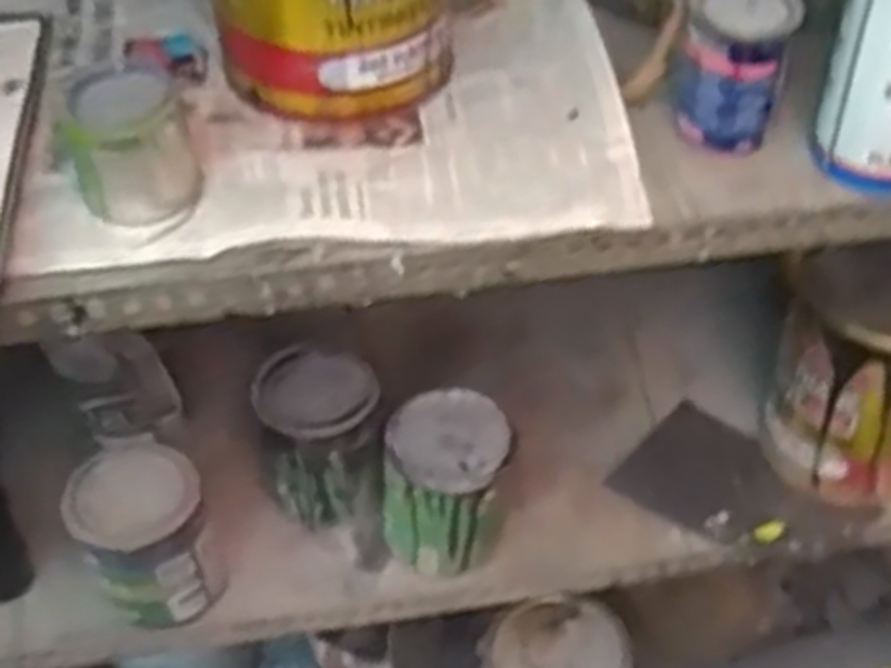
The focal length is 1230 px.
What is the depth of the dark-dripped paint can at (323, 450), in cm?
109.7
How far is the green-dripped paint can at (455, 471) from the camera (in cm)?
106.7
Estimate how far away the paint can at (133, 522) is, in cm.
102.0
